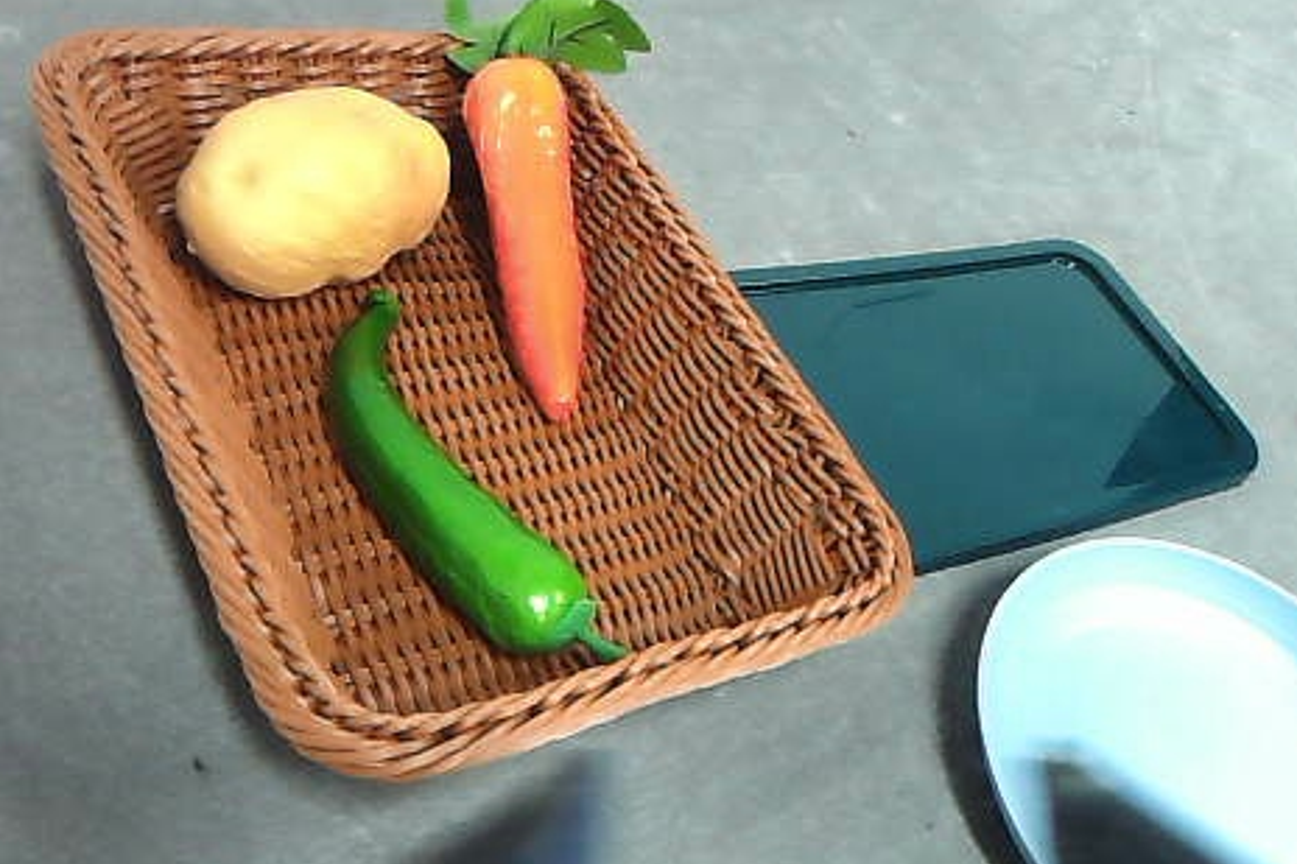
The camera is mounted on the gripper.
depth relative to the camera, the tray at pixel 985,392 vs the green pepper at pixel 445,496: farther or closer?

farther

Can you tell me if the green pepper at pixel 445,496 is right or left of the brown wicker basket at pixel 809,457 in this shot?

left

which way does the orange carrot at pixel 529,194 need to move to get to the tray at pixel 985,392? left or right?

right

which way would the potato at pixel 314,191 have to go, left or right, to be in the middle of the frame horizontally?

right

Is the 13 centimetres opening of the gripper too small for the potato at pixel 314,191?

Nope

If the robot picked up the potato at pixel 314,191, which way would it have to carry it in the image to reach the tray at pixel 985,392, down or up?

down

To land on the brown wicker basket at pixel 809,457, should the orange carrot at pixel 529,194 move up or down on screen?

down

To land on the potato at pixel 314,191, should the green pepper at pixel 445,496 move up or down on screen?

up

